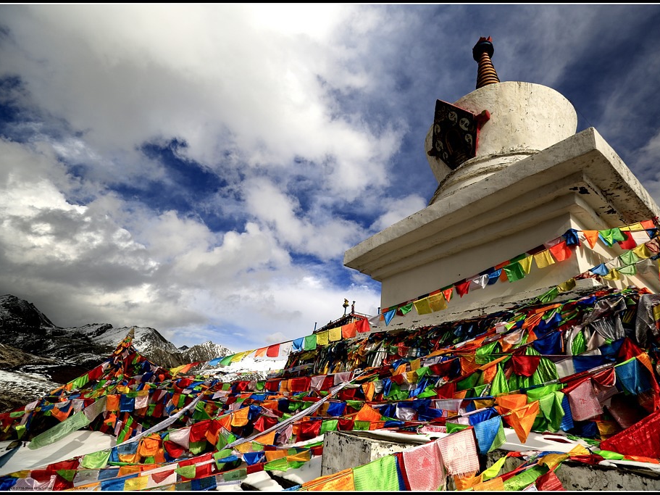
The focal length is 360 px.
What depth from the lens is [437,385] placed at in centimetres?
279

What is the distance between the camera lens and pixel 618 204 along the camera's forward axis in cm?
399

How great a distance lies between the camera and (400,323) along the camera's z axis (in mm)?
5081

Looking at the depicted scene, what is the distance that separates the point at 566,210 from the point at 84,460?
4.99m

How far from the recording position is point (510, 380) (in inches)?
97.2

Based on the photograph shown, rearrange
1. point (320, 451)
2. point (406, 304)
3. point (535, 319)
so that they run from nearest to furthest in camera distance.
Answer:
1. point (320, 451)
2. point (535, 319)
3. point (406, 304)

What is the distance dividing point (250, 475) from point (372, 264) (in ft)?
14.0

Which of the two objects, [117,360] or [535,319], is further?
[117,360]

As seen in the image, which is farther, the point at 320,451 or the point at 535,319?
the point at 535,319

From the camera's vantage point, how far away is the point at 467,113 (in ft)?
20.2

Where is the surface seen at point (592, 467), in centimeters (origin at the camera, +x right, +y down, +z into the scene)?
(99, 83, 130)

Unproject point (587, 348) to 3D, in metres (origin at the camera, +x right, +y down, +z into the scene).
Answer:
(1.81, 0.71, 2.44)

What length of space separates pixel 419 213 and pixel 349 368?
93.1 inches

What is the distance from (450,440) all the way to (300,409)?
2000 millimetres

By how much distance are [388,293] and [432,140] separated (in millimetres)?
3319

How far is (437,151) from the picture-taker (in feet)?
22.6

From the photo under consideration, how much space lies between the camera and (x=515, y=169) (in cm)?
401

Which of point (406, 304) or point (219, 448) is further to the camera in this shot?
point (406, 304)

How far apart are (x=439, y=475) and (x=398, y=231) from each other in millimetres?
4037

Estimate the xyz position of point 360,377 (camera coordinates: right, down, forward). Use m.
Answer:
(0.30, 1.24, 3.40)

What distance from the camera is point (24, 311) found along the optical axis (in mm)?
8687

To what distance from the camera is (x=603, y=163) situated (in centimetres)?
353

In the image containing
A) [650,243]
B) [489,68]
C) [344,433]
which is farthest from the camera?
[489,68]
